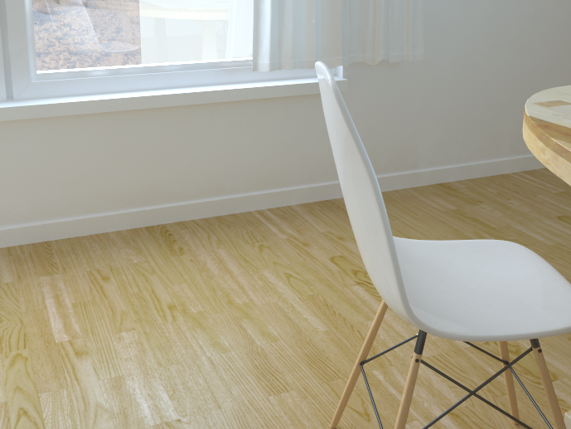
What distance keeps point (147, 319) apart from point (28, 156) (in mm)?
856

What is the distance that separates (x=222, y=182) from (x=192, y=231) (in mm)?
255

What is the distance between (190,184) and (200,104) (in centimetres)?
34

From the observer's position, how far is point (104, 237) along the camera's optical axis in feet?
9.36

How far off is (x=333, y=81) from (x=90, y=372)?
118 centimetres

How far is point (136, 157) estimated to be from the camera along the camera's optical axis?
2.86 m

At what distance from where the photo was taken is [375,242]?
49.8 inches

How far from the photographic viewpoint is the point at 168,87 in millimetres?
2876

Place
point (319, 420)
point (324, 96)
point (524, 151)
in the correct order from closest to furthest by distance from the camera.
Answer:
point (324, 96) < point (319, 420) < point (524, 151)

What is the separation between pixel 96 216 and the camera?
2.86 metres

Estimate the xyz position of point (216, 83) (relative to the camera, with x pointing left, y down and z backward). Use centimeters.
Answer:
(28, -53, -296)

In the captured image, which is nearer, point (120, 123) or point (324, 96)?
point (324, 96)

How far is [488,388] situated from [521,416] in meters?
0.12

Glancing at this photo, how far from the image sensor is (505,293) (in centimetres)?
148

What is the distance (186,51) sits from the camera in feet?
9.48

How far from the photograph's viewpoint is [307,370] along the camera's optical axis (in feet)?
6.68

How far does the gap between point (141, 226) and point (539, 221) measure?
162 centimetres

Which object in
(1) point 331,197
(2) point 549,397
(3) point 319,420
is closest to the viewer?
(2) point 549,397

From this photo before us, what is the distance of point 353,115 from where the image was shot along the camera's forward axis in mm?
3213

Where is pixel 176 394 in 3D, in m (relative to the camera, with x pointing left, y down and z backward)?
(0.28, 0.45, -1.92)

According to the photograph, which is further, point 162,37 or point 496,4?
point 496,4

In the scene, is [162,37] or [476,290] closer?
[476,290]

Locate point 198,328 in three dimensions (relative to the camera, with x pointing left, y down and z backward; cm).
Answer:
(26, 34, -223)
